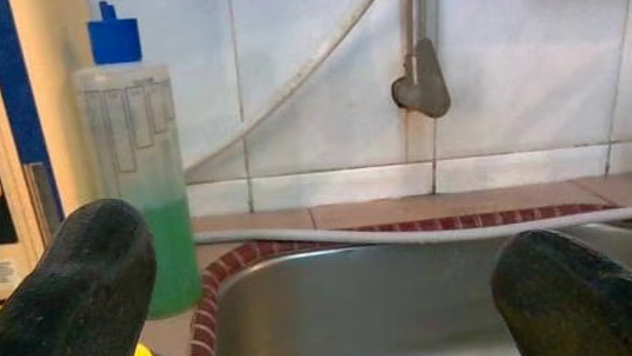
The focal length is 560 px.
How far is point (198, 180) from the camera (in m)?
0.55
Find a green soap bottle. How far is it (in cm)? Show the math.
Position in the image: (124, 93)
Edges: (95, 165), (180, 152)
Apparent size = √((180 − 95)² + (165 − 152)²) = 86 px
True size ≈ 5.4 cm
Depth = focal length × true size / apparent size = 560 × 5.4 / 86 = 35.2 cm
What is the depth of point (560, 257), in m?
0.09
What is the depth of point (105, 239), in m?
0.09
